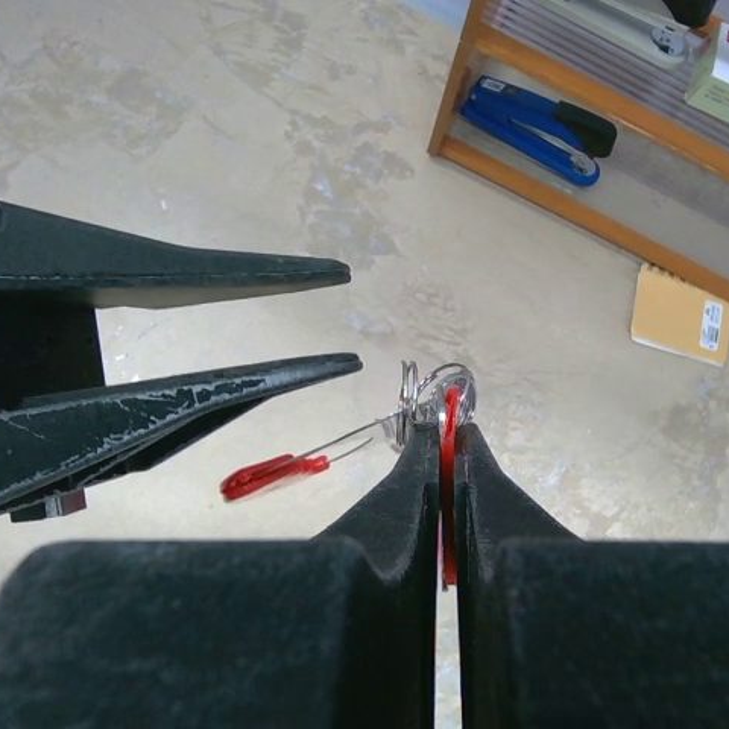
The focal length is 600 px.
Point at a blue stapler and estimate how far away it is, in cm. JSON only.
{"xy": [555, 132], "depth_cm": 57.2}
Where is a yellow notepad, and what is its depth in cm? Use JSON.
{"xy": [679, 319], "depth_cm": 59.3}
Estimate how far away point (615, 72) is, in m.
0.47
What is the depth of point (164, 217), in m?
0.52
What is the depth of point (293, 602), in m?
0.03
